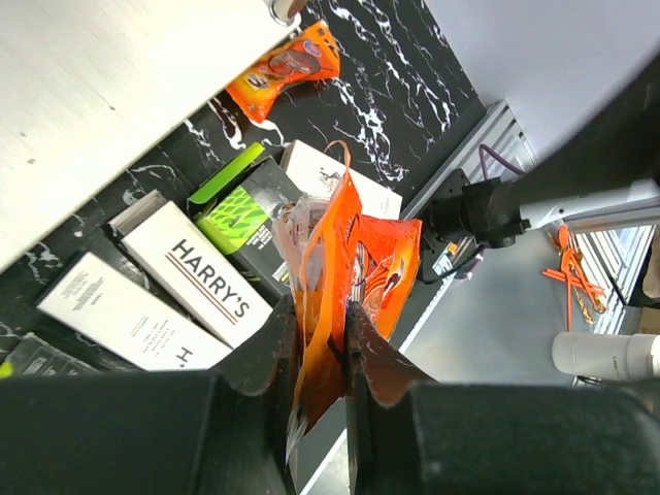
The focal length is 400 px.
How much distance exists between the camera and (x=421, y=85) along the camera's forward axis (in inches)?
24.91

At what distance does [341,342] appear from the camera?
11.6 centimetres

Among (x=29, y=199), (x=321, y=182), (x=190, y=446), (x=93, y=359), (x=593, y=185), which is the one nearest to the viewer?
(x=190, y=446)

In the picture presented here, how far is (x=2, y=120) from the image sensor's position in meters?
0.29

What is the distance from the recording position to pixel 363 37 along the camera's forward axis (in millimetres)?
576

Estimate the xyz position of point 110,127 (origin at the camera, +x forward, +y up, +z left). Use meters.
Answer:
(0.329, 0.103, 0.182)

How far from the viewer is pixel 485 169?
2.195 feet

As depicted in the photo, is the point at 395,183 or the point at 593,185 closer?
the point at 593,185

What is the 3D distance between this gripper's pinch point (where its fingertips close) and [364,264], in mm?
20

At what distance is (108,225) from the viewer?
35.7cm

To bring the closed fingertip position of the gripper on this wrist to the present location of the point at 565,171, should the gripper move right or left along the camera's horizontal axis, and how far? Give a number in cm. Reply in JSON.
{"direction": "right", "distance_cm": 10.3}

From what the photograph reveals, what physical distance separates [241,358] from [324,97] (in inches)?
19.57

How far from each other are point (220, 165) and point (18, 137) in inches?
7.27

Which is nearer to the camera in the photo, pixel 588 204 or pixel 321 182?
pixel 588 204

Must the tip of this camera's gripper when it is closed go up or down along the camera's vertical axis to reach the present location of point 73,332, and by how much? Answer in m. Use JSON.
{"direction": "down", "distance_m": 0.050}

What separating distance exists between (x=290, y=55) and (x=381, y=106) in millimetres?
161

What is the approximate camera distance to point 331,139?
1.733 ft

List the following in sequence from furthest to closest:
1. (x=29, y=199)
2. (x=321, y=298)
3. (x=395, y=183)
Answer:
(x=395, y=183), (x=29, y=199), (x=321, y=298)

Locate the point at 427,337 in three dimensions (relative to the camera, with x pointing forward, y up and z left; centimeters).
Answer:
(58.1, -12.5, -13.9)

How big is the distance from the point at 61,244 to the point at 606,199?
408 mm

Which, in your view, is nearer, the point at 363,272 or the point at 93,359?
the point at 363,272

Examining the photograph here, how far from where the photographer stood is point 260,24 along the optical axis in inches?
16.34

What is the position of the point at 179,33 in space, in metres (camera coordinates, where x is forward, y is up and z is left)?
(0.368, 0.201, 0.140)

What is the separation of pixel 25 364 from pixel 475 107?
2.354ft

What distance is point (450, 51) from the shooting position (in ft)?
2.23

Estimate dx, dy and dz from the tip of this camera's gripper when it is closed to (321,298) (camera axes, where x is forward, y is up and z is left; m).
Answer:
(-0.034, 0.006, 0.001)

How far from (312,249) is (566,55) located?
28.48 inches
